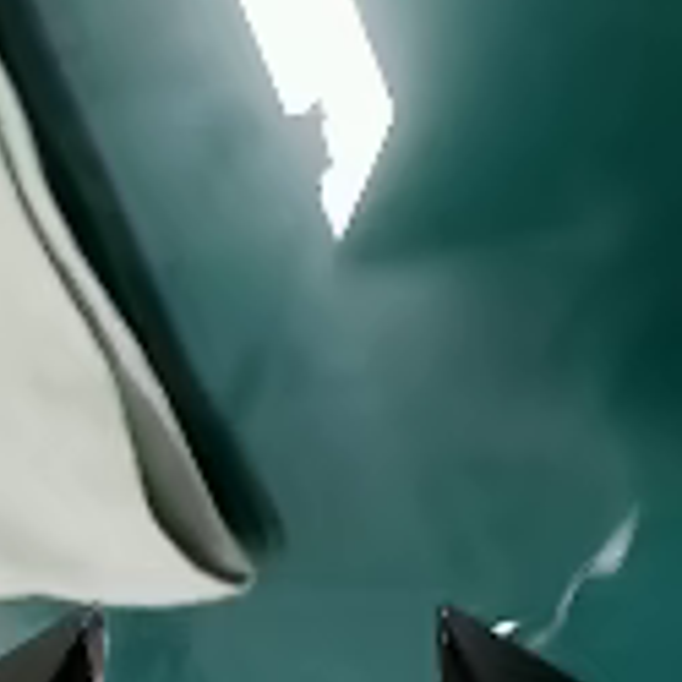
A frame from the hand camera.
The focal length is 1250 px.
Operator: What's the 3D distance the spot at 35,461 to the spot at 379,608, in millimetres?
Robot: approx. 74 millimetres
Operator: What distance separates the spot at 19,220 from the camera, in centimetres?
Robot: approx. 21.0 centimetres
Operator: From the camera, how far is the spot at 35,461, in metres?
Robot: approx. 0.240 metres
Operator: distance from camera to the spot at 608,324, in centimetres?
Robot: approx. 20.1 centimetres
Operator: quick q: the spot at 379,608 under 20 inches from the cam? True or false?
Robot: true
